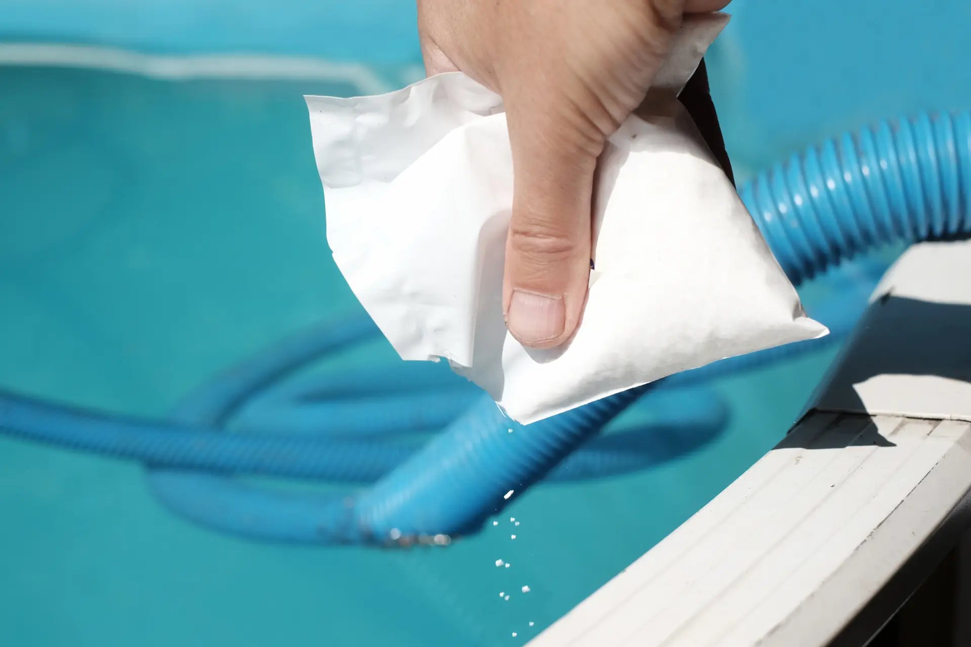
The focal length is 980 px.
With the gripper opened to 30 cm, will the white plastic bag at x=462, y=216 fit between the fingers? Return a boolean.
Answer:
true
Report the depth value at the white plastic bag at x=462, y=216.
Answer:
27.6 cm
